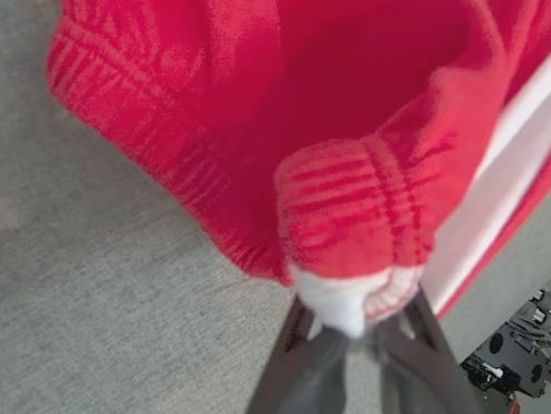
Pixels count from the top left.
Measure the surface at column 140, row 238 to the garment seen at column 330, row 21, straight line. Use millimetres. 88 millimetres
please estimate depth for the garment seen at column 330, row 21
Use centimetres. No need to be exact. 17 centimetres
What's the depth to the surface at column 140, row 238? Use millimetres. 179 millimetres
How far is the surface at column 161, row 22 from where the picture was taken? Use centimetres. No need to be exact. 14 centimetres
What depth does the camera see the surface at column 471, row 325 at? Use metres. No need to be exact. 0.27 metres
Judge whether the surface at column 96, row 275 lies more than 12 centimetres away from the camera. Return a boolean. True
